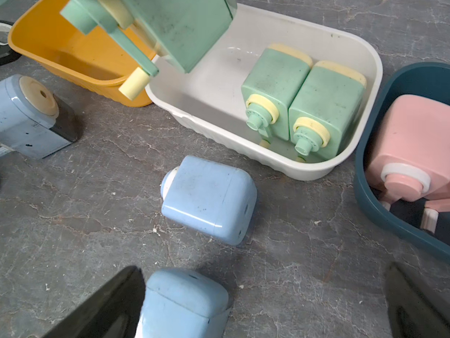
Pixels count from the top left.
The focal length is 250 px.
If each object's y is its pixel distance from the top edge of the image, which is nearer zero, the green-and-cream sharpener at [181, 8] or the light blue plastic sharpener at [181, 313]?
the green-and-cream sharpener
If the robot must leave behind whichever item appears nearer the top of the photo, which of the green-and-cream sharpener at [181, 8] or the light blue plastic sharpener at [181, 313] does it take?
the light blue plastic sharpener
